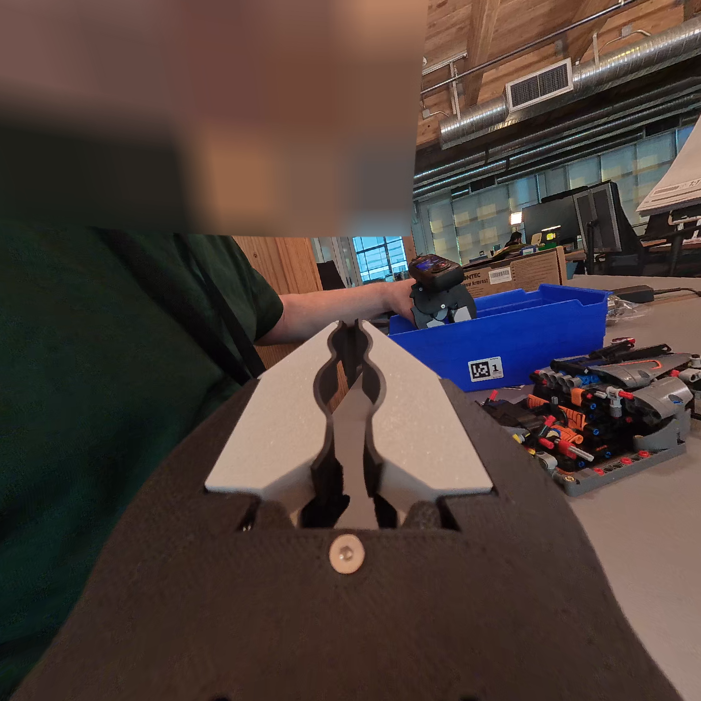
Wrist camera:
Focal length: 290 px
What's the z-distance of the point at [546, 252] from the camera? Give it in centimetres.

80.3 centimetres

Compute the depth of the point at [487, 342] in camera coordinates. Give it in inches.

14.8 inches

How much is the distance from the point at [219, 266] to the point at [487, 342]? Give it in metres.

0.341 metres

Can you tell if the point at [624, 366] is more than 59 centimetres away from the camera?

no

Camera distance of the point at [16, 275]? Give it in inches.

6.9 inches

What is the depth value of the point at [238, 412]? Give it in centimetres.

8.1 centimetres

